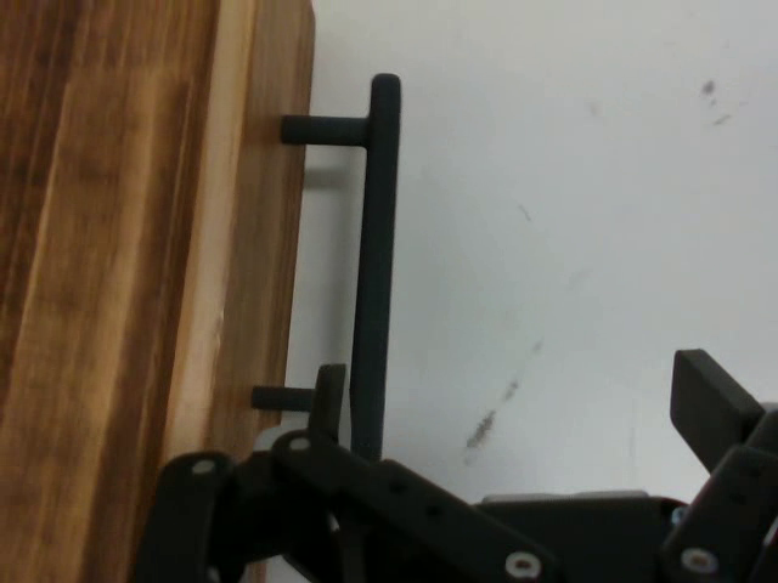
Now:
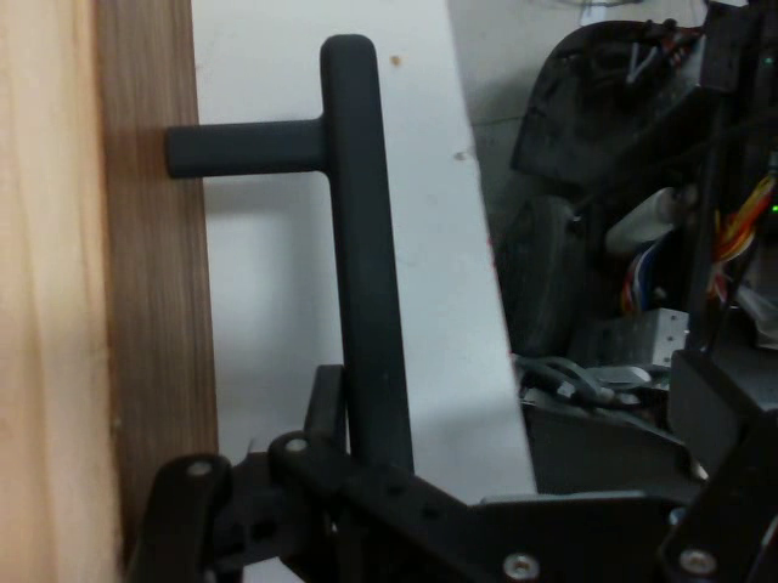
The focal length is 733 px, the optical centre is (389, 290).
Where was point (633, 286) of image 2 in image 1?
out of view
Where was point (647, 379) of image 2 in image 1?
out of view
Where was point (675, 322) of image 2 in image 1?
out of view
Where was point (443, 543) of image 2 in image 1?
on the gripper
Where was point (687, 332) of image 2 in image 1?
out of view
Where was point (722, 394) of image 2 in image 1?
on the gripper
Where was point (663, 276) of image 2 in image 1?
out of view
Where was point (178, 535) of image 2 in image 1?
on the gripper
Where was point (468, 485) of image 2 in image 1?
out of view
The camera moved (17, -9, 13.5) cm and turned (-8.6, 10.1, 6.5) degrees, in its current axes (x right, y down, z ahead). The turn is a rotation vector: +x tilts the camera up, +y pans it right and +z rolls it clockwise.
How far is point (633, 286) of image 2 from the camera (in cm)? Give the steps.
Match in image 1: out of view, so can't triangulate
Estimated depth ≈ 60.6 cm
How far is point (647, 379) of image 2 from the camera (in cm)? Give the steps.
Match in image 1: out of view, so can't triangulate
Estimated depth ≈ 55.1 cm
